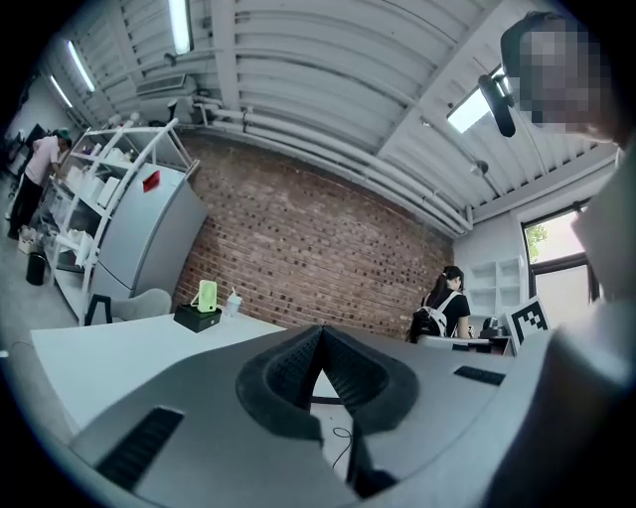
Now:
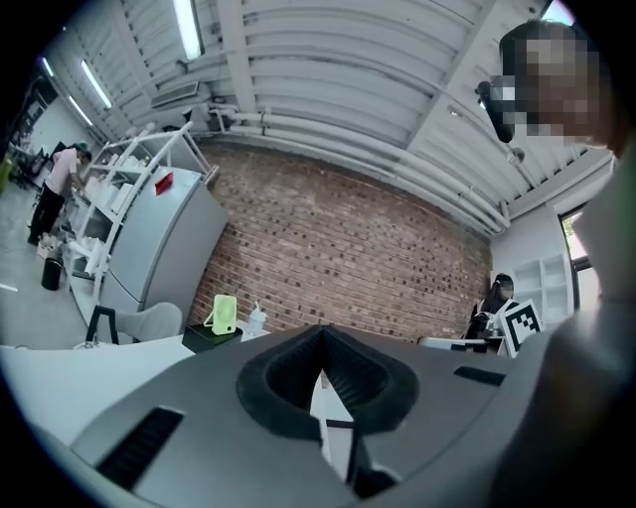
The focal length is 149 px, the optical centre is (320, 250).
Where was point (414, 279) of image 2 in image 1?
[375, 271]
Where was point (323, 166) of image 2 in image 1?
[299, 165]
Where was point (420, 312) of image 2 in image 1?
[379, 300]
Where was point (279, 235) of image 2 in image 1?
[254, 229]
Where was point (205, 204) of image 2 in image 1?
[187, 199]
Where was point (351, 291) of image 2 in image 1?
[317, 280]
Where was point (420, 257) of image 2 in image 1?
[381, 252]
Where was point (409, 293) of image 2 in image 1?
[369, 283]
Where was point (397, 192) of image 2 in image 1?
[365, 193]
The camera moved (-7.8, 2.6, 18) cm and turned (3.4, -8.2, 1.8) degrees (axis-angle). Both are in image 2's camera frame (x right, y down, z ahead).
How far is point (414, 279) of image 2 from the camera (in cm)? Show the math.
Match in image 1: (375, 271)
Lens distortion: too large to triangulate
Depth ≈ 131.0 cm
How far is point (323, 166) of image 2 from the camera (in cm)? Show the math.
Match in image 1: (299, 165)
Lens distortion: too large to triangulate
Depth ≈ 157.6 cm
